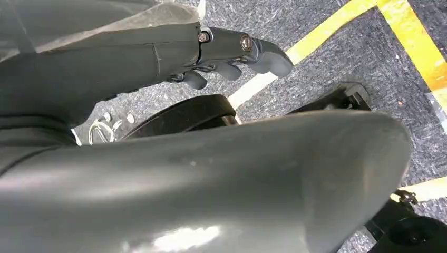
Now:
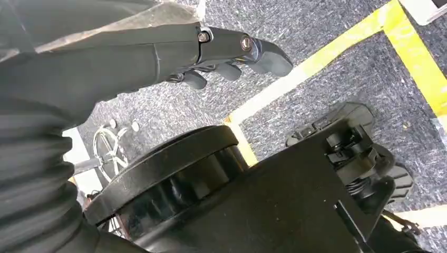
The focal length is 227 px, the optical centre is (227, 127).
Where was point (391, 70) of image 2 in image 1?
[385, 47]
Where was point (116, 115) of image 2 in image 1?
[110, 108]
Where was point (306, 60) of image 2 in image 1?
[300, 41]
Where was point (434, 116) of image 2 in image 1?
[429, 91]
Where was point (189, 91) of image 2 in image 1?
hidden
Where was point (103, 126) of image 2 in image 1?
[97, 120]
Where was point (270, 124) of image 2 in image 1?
[266, 108]
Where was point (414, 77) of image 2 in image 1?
[408, 52]
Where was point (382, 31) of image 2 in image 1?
[376, 7]
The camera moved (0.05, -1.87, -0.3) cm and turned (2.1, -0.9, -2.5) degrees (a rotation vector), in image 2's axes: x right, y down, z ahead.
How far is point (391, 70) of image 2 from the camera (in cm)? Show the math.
Match in image 1: (385, 47)
Lens distortion: small
Corrected for the turn = (385, 47) rotated by (-2.1, 0.9, 2.5) degrees = (392, 62)
Shift in y = 62 − 70 = -8 px, too small to triangulate
Depth ≈ 51.2 cm
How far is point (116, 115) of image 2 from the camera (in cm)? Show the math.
Match in image 1: (110, 108)
Lens distortion: small
Corrected for the turn = (110, 108) rotated by (-2.1, 0.9, 2.5) degrees = (116, 112)
Shift in y = 112 − 115 = -3 px, too small to triangulate
Depth ≈ 125.2 cm
